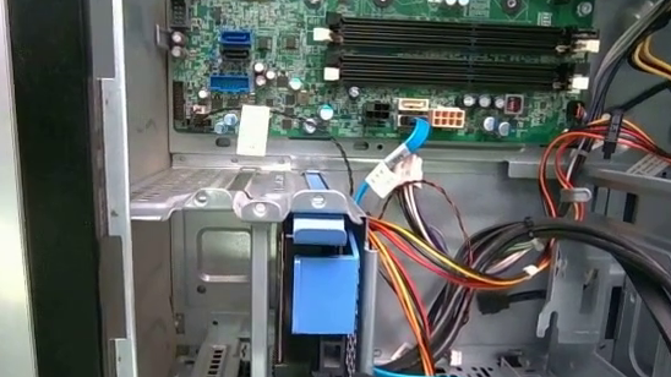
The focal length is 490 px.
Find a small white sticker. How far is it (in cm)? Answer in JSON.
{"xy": [255, 116], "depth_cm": 22.6}
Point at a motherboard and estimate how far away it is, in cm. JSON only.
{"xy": [359, 21], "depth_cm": 26.8}
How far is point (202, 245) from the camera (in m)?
0.309
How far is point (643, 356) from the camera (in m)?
0.296
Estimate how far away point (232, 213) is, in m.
0.306
